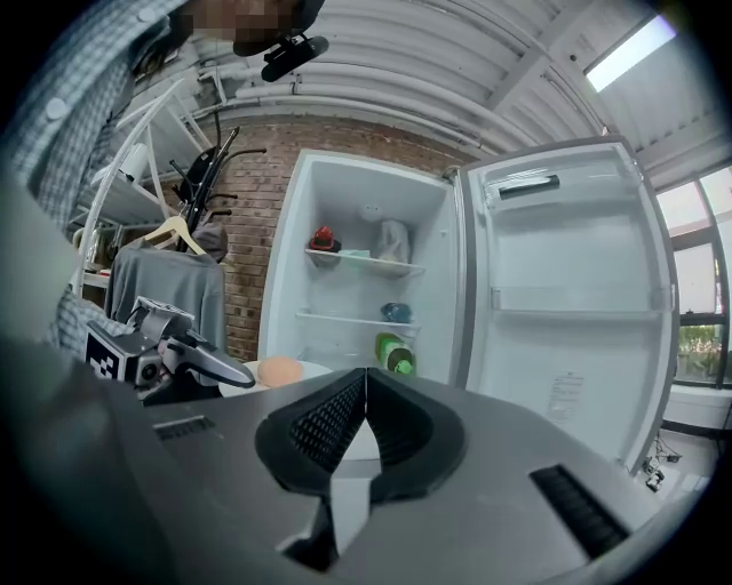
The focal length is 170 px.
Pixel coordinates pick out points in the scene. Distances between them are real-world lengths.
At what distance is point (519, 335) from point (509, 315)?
0.043m

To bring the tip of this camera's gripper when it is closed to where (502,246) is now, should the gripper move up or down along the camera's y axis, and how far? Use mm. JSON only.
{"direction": "up", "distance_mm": 146}

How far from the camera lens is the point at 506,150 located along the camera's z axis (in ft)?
3.455

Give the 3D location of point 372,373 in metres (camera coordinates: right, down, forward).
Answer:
(0.003, 0.051, 0.099)

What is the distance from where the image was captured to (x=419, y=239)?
654 mm

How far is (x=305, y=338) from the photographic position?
0.733m

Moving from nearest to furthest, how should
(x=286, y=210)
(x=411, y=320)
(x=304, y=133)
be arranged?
(x=286, y=210), (x=411, y=320), (x=304, y=133)

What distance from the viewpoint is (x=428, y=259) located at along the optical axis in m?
0.575

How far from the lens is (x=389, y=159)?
110.1cm

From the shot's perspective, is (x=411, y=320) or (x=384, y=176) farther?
(x=411, y=320)

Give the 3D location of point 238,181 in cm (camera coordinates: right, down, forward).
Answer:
(-87.1, -73.3, 90.6)

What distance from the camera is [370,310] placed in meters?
0.837

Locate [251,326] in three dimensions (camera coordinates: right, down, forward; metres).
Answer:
(-0.647, 0.208, 0.856)

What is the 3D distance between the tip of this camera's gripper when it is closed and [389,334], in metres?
0.632

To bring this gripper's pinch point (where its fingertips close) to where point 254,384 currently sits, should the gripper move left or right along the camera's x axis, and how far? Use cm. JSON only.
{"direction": "left", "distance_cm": 12.6}

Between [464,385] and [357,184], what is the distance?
2.050ft

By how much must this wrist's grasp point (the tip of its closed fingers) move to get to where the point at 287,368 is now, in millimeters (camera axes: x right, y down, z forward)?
(-91, 45, 86)

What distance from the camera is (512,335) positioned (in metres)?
0.274

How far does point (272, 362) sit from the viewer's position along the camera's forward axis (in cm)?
19.0

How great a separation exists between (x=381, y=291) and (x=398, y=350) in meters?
0.369

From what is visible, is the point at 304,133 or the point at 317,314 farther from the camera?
the point at 304,133

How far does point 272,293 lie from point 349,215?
18.26 inches

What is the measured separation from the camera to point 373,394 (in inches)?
3.74

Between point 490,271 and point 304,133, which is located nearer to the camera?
point 490,271

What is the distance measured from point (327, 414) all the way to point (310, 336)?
77.4cm

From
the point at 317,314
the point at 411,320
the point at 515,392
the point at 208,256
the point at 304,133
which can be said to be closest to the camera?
the point at 515,392

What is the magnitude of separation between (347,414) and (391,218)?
69.4cm
